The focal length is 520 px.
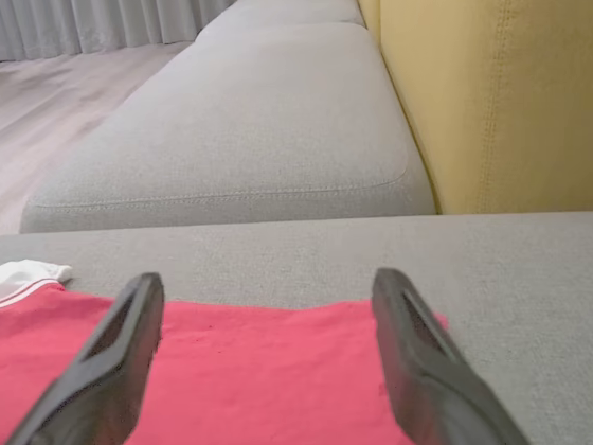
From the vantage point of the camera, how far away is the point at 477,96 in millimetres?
564

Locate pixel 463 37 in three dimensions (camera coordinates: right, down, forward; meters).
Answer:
(0.176, -0.196, 0.573)

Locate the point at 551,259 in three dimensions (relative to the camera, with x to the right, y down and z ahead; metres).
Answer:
(0.189, 0.028, 0.399)

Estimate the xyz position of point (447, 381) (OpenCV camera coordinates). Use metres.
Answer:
(0.023, 0.025, 0.082)

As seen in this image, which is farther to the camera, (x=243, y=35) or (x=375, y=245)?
(x=243, y=35)

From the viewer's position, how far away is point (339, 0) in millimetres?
2073

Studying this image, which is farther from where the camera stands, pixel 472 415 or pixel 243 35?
pixel 243 35

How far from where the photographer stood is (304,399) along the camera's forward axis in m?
0.278

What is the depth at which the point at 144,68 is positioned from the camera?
3.104 metres

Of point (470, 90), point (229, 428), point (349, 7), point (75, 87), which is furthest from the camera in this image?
point (75, 87)

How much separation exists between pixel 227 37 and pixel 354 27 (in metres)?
0.364

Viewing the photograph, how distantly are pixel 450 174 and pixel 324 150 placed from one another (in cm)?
16.0

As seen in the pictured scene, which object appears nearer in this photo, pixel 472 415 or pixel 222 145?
pixel 472 415

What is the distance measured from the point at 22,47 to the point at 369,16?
3.231 m

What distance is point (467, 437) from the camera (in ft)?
0.240

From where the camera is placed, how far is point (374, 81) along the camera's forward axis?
99.1 centimetres

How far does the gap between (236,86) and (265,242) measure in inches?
22.77

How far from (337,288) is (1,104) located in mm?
2905

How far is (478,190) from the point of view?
0.601 m

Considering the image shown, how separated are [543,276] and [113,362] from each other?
360 millimetres

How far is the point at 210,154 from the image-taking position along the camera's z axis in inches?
27.86

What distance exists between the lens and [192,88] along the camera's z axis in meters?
0.985

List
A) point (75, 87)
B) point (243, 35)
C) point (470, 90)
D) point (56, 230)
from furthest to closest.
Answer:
point (75, 87) → point (243, 35) → point (56, 230) → point (470, 90)
